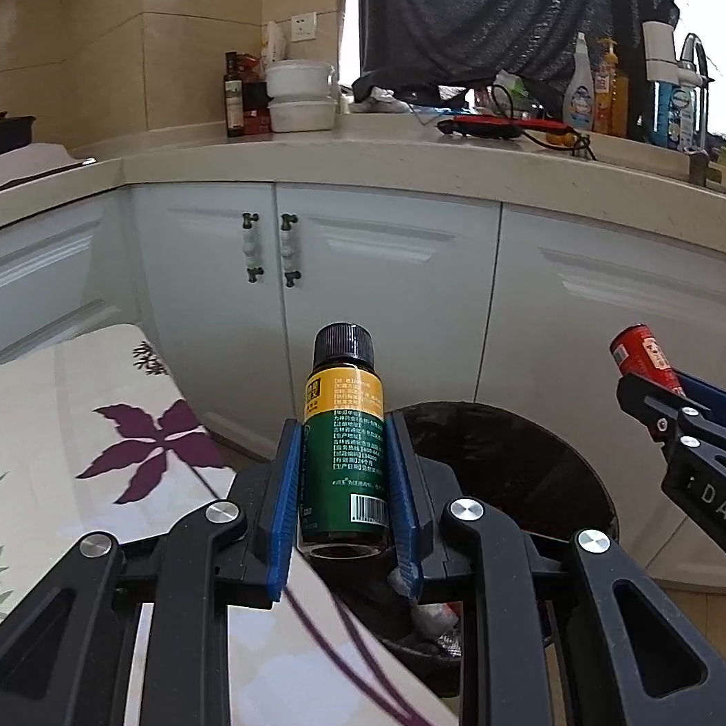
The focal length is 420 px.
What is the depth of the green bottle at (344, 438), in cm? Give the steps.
Actual size ≈ 2.2 cm
Opposite edges: (302, 441), (384, 437)
Size in pixels = √((384 - 302)² + (441 - 437)²) = 82 px
Distance from the camera = focal length × actual size / size in pixels = 420 × 2.2 / 82 = 11.3 cm
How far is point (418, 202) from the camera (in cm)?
51.8
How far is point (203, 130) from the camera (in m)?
0.976
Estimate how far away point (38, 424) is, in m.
0.291
